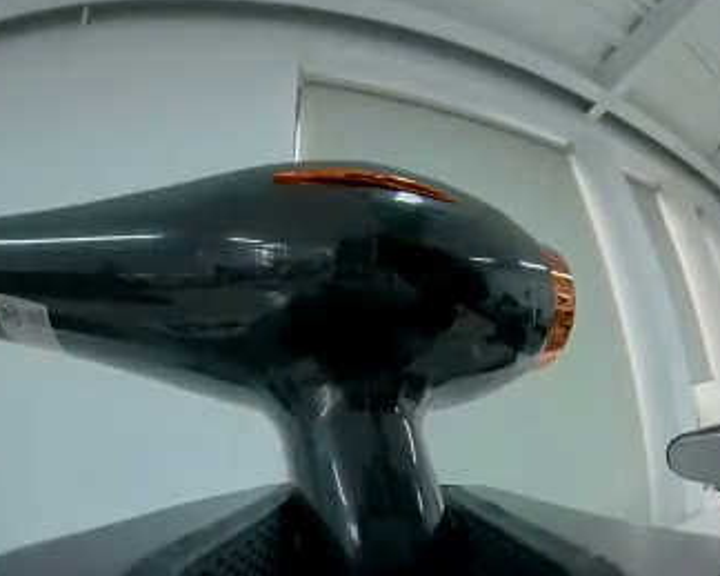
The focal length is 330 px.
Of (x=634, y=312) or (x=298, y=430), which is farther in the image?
(x=634, y=312)

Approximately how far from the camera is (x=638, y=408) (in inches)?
45.38

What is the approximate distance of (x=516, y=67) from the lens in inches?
59.29

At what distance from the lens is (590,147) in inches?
60.81

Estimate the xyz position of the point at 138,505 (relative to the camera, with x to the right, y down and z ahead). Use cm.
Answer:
(-44.7, 42.4, 51.6)

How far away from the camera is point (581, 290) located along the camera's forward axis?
1283mm

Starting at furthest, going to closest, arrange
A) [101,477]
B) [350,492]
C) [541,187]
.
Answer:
[541,187]
[101,477]
[350,492]

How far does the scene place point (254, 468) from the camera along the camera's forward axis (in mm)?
609

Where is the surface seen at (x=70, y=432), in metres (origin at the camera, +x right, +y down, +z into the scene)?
(-0.607, 0.285, 0.530)

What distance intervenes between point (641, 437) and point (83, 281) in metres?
1.77

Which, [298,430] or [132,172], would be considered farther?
[132,172]

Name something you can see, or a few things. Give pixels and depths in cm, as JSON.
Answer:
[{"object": "hair dryer", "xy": [263, 290], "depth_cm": 9.1}]

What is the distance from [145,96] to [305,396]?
1252 mm

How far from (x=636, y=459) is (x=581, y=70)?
6.578 feet

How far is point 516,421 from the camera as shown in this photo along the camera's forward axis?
97.0 centimetres

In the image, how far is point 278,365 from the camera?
0.312 feet

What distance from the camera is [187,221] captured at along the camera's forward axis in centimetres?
9.7

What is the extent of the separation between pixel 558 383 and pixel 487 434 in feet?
1.23
